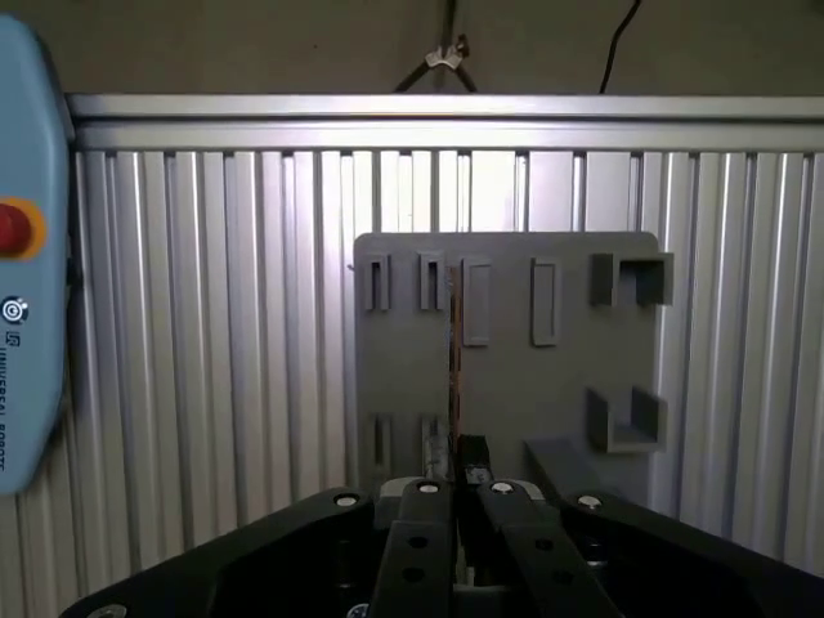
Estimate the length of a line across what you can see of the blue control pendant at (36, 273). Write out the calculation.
True size ≈ 26.4 cm
Opposite edges: (36, 36), (36, 468)
Size in the image = 468 - 36 = 432 px
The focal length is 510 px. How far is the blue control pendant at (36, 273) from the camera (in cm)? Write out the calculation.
Depth = focal length × true size / size in the image = 510 × 26.4 / 432 = 31.2 cm
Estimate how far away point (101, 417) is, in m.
0.356
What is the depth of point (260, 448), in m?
0.359
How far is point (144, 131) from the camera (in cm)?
33.6
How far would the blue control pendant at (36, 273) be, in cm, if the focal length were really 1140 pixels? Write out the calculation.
Depth = focal length × true size / size in the image = 1140 × 26.4 / 432 = 69.7 cm
